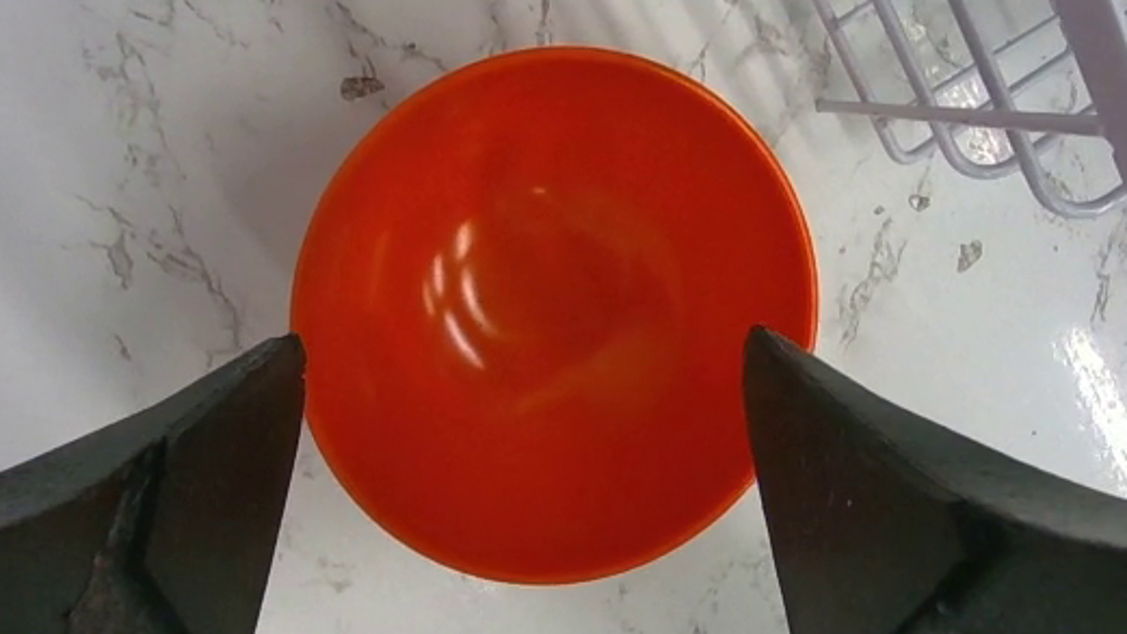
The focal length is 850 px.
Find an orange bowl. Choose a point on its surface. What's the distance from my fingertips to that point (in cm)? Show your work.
Where the fingertips would meet: pixel (522, 354), depth: about 14.9 cm
Orange bowl: pixel (546, 254), depth: about 21.1 cm
Forward = object depth - fingertip depth = 21.1 - 14.9 = 6.2 cm
Right of the fingertips: about 0.5 cm
Down from the fingertips: about -1.7 cm
Straight-line distance = sqrt(forward^2 + right^2 + down^2) = sqrt(6.2^2 + 0.5^2 + (-1.7)^2) = 6.4 cm
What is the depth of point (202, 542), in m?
0.103
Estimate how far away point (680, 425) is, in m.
0.200
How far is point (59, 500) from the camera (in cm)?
7.7
